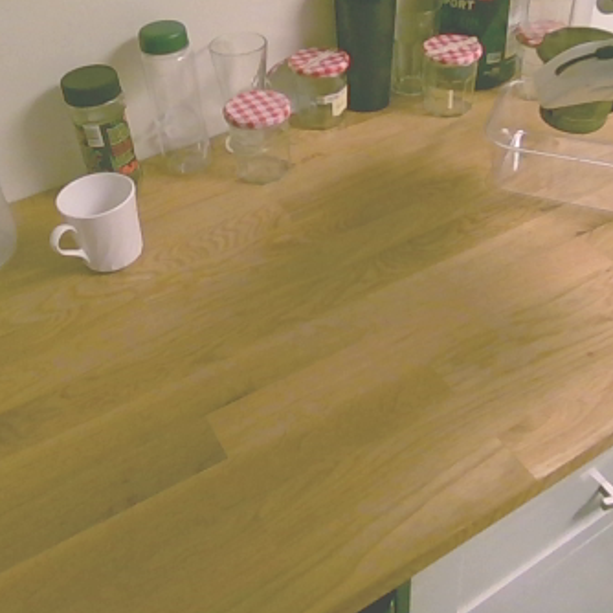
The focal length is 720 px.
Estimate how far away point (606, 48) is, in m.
0.57
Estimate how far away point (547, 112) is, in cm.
74.7
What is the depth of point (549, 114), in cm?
74.2
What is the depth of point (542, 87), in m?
0.64
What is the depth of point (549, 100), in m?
0.63
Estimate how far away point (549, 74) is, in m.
0.62
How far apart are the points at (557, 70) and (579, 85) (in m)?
0.02
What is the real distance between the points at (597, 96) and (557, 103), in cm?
3.8
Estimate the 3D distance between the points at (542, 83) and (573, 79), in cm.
3.9
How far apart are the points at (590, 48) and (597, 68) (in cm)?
1.8
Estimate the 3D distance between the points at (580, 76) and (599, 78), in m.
0.01
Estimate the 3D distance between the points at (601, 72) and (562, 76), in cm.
3.1
